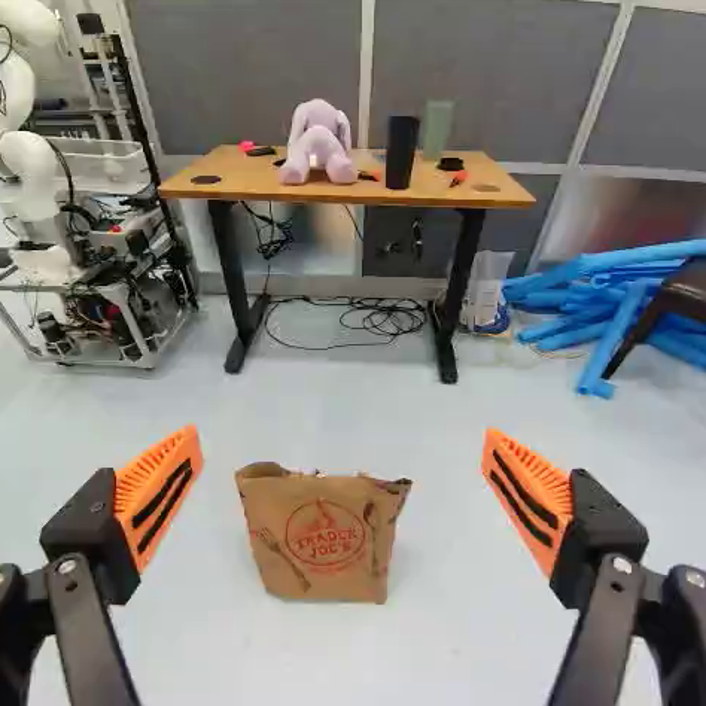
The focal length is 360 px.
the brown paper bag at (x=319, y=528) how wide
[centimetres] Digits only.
31.0
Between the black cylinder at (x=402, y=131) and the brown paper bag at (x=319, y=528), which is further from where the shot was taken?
black cylinder
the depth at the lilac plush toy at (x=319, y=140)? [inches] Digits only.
37.9
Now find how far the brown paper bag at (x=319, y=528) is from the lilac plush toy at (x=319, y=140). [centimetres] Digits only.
97.7
